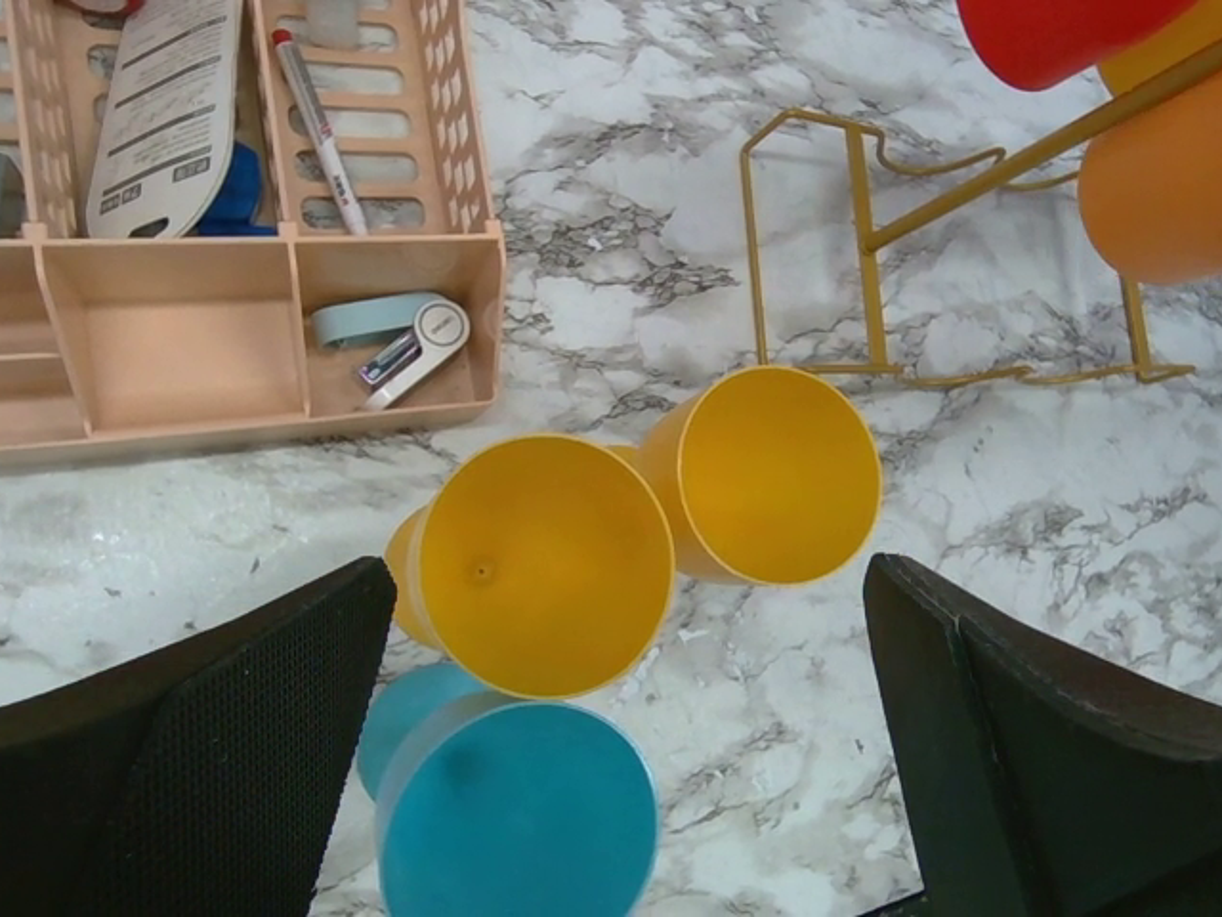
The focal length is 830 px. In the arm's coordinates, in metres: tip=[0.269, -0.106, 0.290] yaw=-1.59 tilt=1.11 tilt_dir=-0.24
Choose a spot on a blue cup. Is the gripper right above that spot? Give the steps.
Blue cup: at (508, 782)
Spot straight below the gripper: (410, 610)
Gap right in the image ≈ 0.009 m
Gap up in the image ≈ -0.055 m
Image right, in the arm's axes = (cos(yaw), sin(yaw)) = (cos(-1.59), sin(-1.59)) = (-0.019, -1.000)
Image up, in the arm's axes = (-sin(yaw), cos(yaw)) = (1.000, -0.019)
Move = gap right × image right + gap up × image up = 0.009 × (-0.019, -1.000) + (-0.055) × (1.000, -0.019) = (-0.055, -0.008) m
Goal = tip + move = (0.269, -0.106) + (-0.055, -0.008) = (0.214, -0.114) m
Distance to move = √((-0.055)² + (-0.008)²) = 0.056 m
Lined up (within 0.02 m)? 0.056 ≥ 0.02, so no
